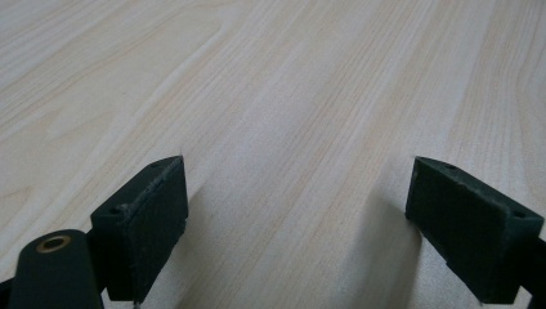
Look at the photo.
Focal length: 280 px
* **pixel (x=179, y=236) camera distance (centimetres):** 9
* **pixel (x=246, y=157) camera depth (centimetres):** 11
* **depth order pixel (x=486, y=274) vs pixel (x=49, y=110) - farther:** pixel (x=49, y=110)
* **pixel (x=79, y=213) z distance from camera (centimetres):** 10
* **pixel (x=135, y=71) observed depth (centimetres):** 14
